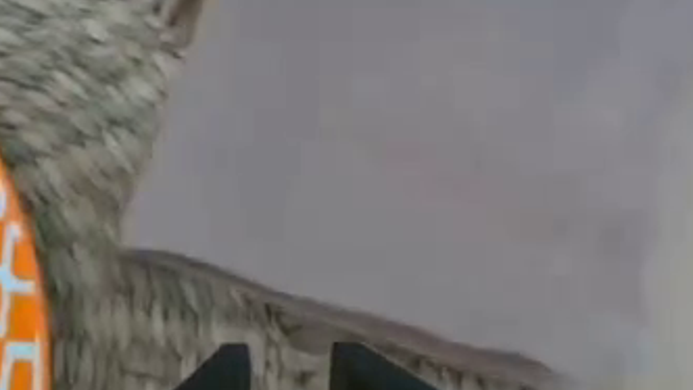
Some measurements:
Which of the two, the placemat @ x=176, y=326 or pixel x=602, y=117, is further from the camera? Pixel x=602, y=117.
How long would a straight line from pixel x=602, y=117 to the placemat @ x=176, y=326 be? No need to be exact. 13 cm.
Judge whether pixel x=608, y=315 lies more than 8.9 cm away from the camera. Yes.
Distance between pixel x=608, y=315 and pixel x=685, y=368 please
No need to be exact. 2 cm.
